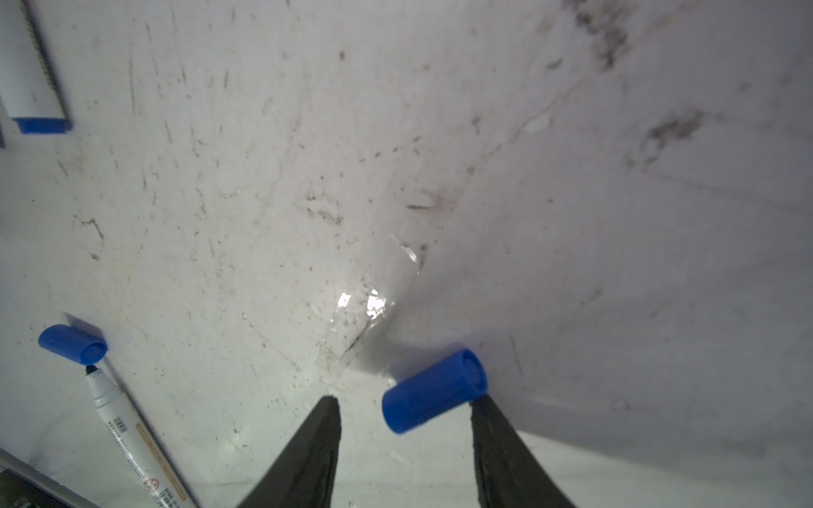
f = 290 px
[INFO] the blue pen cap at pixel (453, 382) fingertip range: 2 cm.
